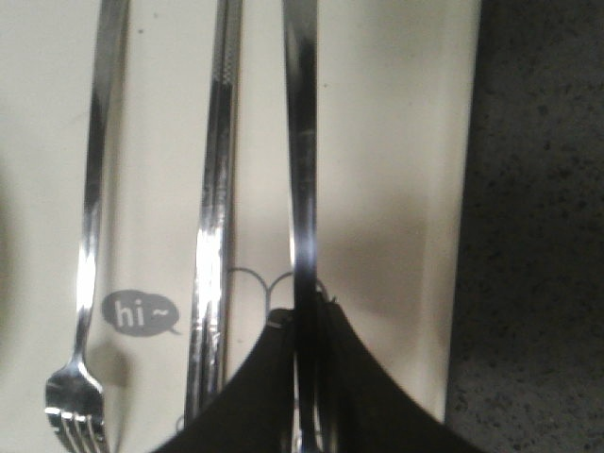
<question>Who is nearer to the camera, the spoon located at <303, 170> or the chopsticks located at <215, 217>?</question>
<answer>The spoon is nearer the lens.</answer>
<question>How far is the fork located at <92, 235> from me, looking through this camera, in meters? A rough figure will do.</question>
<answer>Roughly 0.18 m.</answer>
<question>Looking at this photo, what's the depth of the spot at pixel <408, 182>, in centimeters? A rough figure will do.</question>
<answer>Estimated at 16 cm.</answer>
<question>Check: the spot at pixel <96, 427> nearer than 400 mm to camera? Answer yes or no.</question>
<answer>yes</answer>
